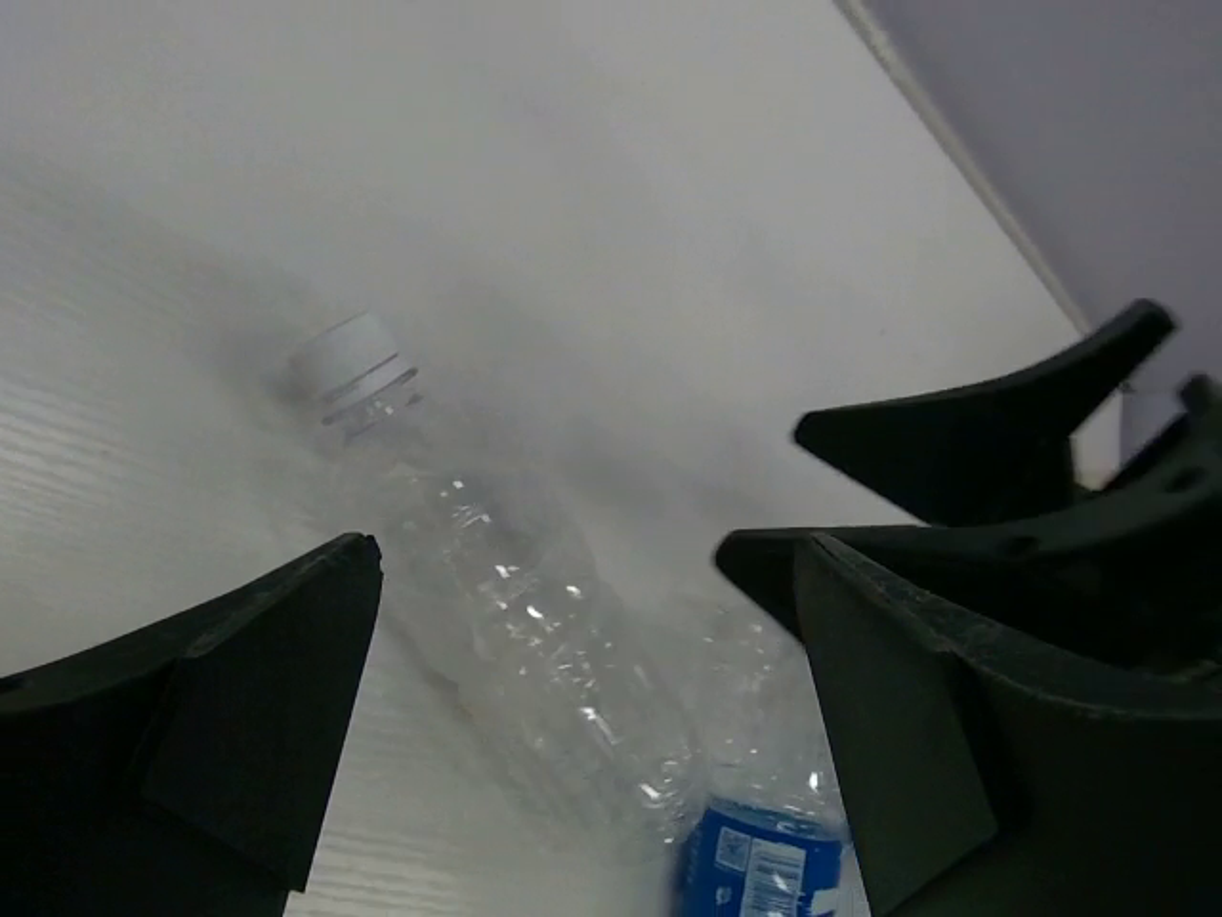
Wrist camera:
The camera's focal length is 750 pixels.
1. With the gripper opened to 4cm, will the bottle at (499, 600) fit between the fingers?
Nope.
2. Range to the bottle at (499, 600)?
~27.8cm.
